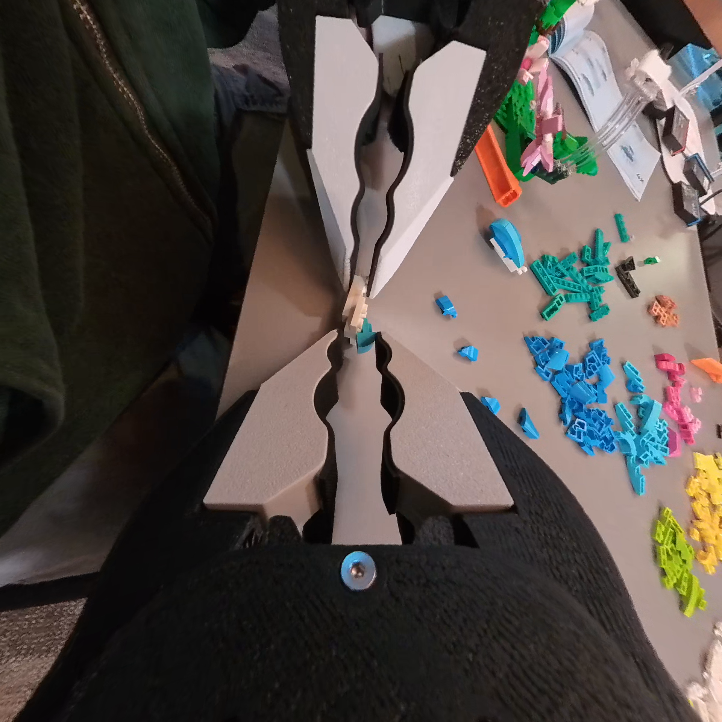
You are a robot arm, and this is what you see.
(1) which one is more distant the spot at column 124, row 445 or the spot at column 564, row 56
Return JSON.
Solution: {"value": "spot at column 564, row 56"}
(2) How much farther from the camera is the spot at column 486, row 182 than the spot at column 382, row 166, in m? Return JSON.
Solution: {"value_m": 0.046}
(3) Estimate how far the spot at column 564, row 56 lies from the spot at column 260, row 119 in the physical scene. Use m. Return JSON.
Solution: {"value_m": 0.336}
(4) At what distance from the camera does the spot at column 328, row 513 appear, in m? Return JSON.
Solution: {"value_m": 0.142}
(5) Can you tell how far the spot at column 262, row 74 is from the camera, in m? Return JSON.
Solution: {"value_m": 0.275}
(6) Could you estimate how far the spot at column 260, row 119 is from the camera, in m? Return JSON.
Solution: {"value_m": 0.266}
